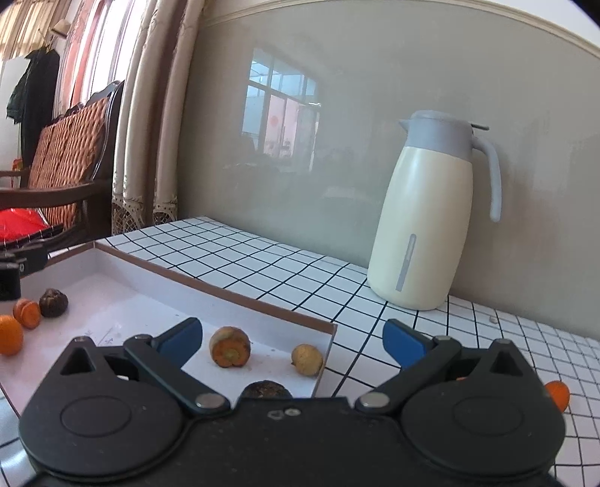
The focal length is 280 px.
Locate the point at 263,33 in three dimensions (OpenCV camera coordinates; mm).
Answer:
(-74, -524, 500)

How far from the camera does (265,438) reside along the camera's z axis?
0.152 ft

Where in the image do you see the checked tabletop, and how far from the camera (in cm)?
(263, 262), 46.3 cm

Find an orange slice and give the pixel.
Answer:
[27,313]

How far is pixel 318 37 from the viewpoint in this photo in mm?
448

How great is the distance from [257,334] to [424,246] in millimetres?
238

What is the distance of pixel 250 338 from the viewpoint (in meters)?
0.265

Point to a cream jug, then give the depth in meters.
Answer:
(431,225), 0.332 meters

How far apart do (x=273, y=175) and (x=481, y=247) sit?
0.433 metres

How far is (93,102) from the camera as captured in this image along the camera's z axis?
0.807 metres

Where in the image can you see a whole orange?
(9,334)

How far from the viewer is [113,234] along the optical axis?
667mm

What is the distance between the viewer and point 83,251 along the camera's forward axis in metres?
0.301

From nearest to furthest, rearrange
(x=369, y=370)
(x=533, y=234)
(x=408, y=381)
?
1. (x=408, y=381)
2. (x=369, y=370)
3. (x=533, y=234)

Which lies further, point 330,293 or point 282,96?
point 282,96

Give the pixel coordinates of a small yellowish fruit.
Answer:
(308, 360)

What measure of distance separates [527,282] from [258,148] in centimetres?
60.5

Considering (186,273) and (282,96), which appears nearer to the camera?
(186,273)

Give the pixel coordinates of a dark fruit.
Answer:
(53,302)

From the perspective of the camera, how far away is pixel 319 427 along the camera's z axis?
4.9 cm

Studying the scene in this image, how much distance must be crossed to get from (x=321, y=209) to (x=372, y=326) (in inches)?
10.97

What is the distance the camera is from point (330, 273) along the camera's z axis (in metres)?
0.458

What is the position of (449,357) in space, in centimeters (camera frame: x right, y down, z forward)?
(4.8, 3.2, 7.4)
